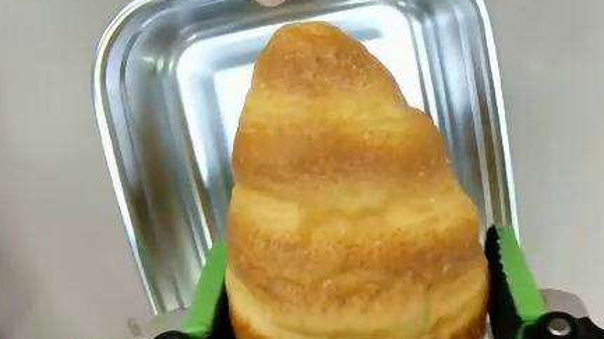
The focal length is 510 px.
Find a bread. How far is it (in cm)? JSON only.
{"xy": [346, 226], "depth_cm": 10.0}
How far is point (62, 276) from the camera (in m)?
0.218
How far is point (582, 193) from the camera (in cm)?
21.8
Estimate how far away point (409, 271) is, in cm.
9.9
